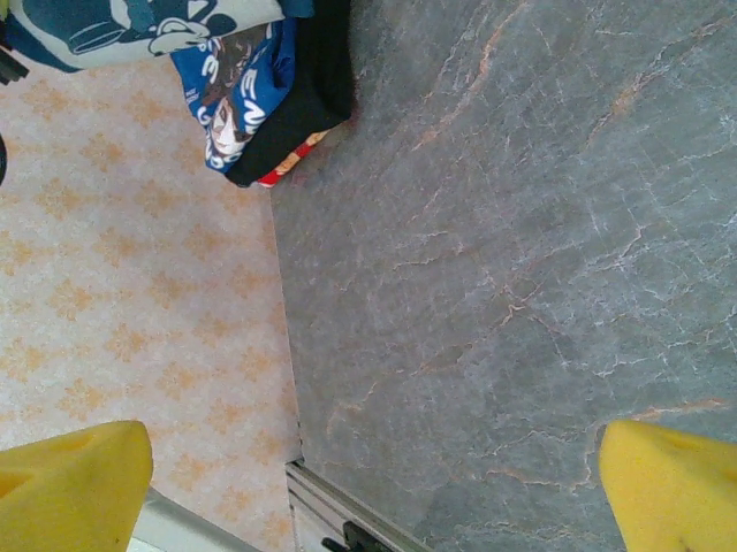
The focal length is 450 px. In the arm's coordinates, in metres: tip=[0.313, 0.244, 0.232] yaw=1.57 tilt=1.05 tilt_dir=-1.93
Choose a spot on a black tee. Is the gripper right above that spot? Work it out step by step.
Black tee: pixel (317, 69)
Spot straight below the gripper: right of the image
Error right in the image ≈ -0.352 m
Error up in the image ≈ 0.184 m
Image right, in the arm's axes = (cos(yaw), sin(yaw)) = (cos(1.57), sin(1.57)) = (0.001, 1.000)
Image up, in the arm's axes = (-sin(yaw), cos(yaw)) = (-1.000, 0.001)
Move = error right * image right + error up * image up = -0.352 * (0.001, 1.000) + 0.184 * (-1.000, 0.001) = (-0.184, -0.352) m
Goal = tip + move = (0.313, 0.244) + (-0.184, -0.352) = (0.129, -0.108) m
Distance to move = sqrt((-0.184)^2 + (-0.352)^2) = 0.397 m
Lined up (within 0.02 m)? 0.397 >= 0.02, so no
